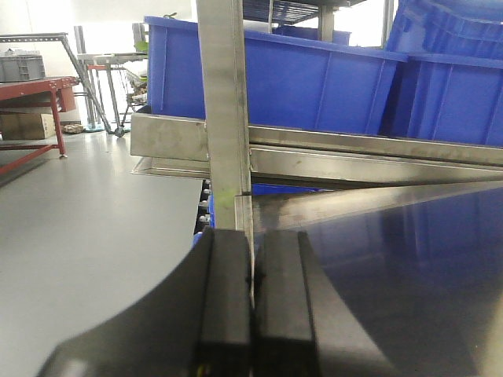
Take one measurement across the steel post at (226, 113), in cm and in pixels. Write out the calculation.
True size ~ 6.0 cm
Endpoints: (206, 114), (247, 112)
Size in the image = sqrt((247 - 206)**2 + (114 - 112)**2) = 41 px
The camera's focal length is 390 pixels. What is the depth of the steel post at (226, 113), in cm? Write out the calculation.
Depth = focal length * true size / size in the image = 390 * 6.0 / 41 = 57.1 cm
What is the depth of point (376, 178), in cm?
63.0
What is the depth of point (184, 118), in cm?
62.9
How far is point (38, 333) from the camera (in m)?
1.241
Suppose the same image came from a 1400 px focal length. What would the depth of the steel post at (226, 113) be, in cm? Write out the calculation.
Depth = focal length * true size / size in the image = 1400 * 6.0 / 41 = 204.9 cm
